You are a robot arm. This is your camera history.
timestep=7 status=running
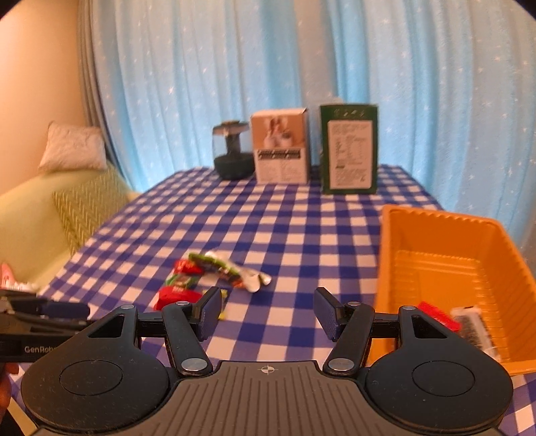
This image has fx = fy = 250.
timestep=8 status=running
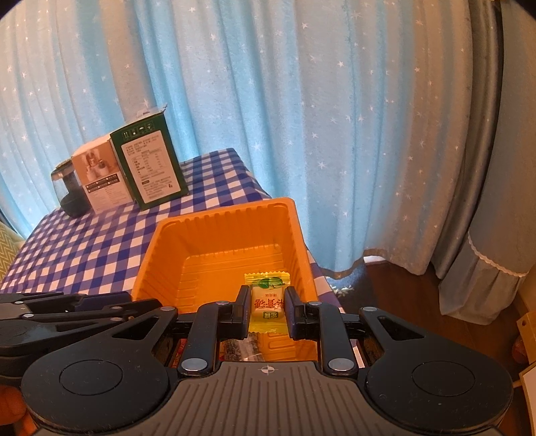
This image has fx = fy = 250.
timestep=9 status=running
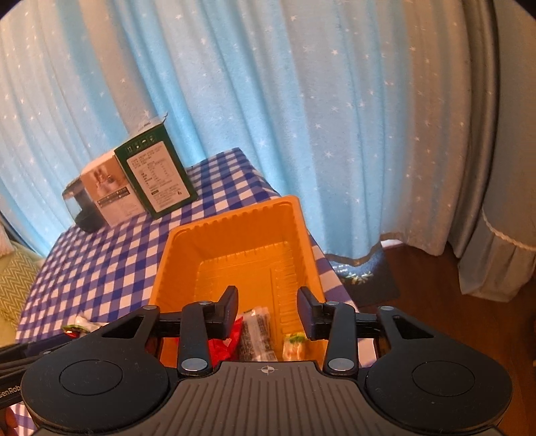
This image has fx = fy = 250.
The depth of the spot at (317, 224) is 105.0 cm.
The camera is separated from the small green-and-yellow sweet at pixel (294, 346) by 24.6 cm.
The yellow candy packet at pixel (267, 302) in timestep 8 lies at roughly 13.1 cm from the camera.
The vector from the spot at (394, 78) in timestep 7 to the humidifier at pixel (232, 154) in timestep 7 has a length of 55.2 cm.
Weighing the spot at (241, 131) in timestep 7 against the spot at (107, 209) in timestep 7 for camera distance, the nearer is the spot at (241, 131) in timestep 7.
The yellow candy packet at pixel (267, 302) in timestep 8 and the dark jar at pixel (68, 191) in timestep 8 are 76.5 cm apart.
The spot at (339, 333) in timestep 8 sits 7.3 cm from the camera.
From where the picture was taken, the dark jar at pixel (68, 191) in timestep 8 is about 57.9 cm away.
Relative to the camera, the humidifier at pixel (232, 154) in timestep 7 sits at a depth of 69.6 cm.
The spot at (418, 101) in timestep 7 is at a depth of 63.0 cm.
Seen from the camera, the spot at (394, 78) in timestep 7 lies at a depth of 57.8 cm.
